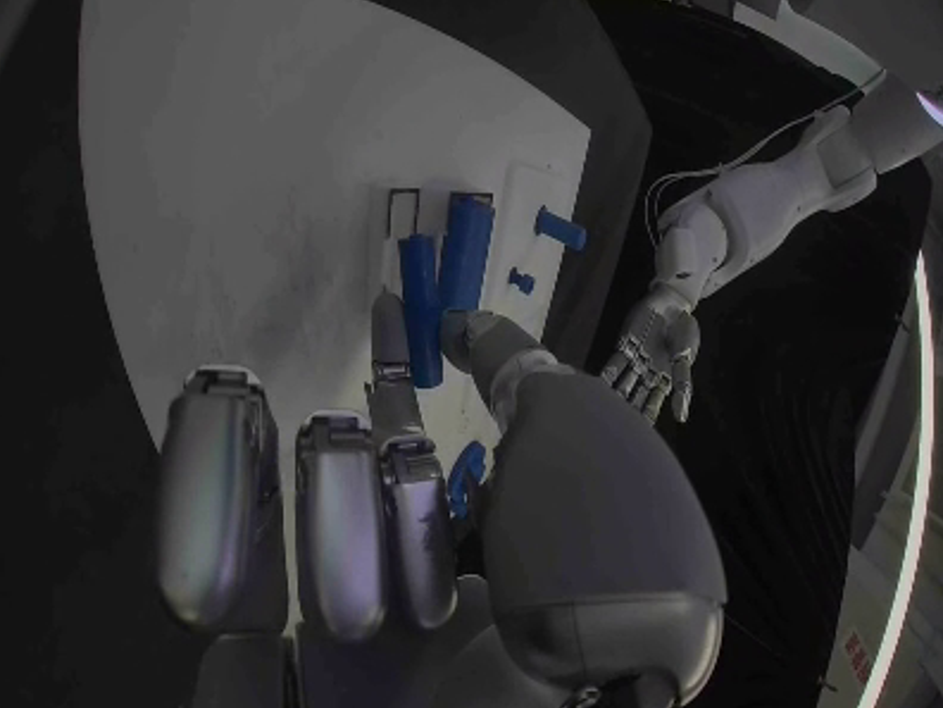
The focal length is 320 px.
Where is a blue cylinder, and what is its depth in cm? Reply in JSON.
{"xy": [467, 218], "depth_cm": 16.8}
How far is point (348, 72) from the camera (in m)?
0.107
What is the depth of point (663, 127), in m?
0.961
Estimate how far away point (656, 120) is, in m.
0.969
